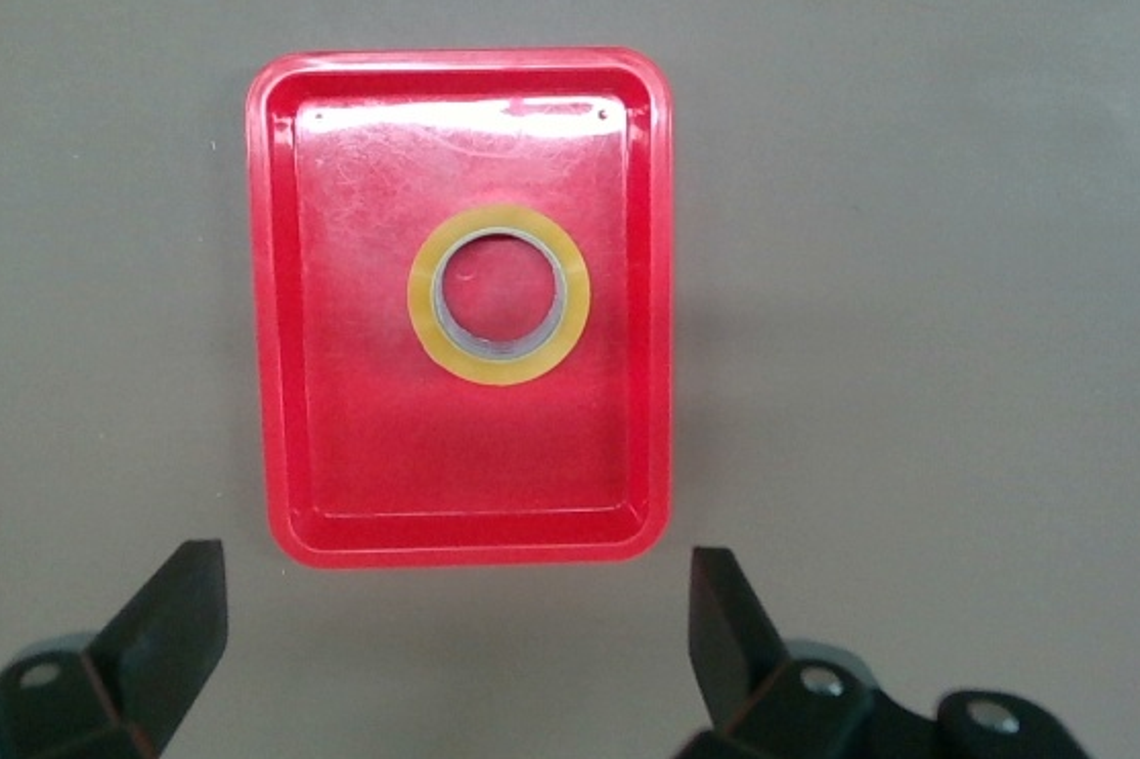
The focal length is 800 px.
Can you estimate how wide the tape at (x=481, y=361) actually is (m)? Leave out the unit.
0.111

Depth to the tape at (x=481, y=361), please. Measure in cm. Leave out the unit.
48.4

